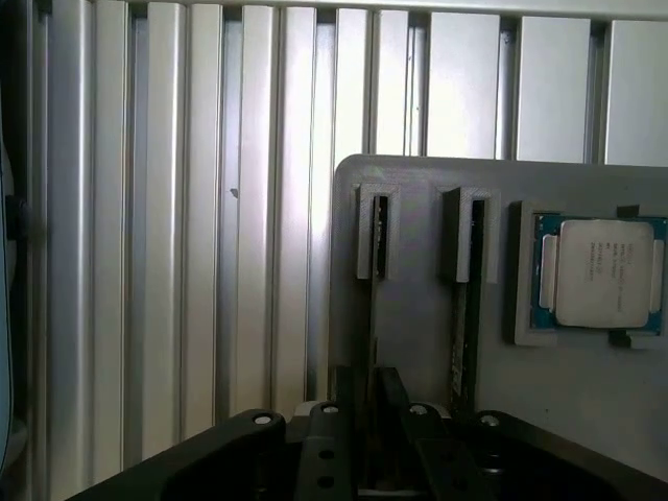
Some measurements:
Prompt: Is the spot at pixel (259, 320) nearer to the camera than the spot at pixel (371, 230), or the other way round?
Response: spot at pixel (371, 230)

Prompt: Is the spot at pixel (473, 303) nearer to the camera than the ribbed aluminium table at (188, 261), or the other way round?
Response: spot at pixel (473, 303)

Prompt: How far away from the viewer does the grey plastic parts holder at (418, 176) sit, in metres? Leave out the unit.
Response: 0.170

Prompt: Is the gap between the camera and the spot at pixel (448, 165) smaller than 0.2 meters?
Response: yes

